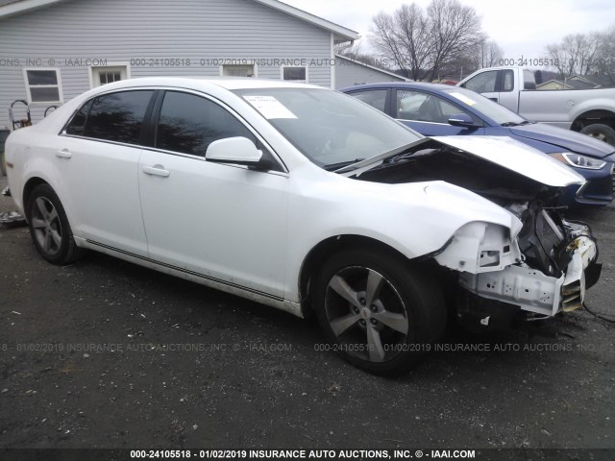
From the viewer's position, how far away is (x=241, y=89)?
3.34 meters

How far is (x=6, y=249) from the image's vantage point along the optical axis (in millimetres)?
5094

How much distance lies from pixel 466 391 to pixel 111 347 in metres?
2.11

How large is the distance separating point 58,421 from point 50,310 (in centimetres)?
141

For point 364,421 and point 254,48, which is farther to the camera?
point 254,48

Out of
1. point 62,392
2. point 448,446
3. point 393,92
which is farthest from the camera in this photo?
point 393,92

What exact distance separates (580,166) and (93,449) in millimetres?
5501

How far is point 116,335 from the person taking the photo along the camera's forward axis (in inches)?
131

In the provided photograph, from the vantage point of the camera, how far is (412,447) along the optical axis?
2299mm

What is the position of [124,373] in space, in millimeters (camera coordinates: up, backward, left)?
(-809, -2896, 1038)

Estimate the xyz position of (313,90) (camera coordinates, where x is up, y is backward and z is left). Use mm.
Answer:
(1048, -3826, -47)

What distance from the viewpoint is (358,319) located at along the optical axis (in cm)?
279

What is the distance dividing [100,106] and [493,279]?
3.22 metres

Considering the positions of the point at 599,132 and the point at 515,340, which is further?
the point at 599,132

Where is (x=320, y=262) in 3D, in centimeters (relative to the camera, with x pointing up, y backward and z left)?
(-18, -289, -7)

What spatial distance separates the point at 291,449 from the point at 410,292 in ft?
3.01

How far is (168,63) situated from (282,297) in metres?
14.1

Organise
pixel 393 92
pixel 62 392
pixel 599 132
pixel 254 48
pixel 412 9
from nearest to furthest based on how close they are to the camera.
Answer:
pixel 62 392 < pixel 393 92 < pixel 599 132 < pixel 254 48 < pixel 412 9

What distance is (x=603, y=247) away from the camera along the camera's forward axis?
16.2ft

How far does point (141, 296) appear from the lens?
154 inches

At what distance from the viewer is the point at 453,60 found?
50625 millimetres

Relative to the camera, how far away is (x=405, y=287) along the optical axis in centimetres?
252

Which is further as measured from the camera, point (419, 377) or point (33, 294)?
point (33, 294)
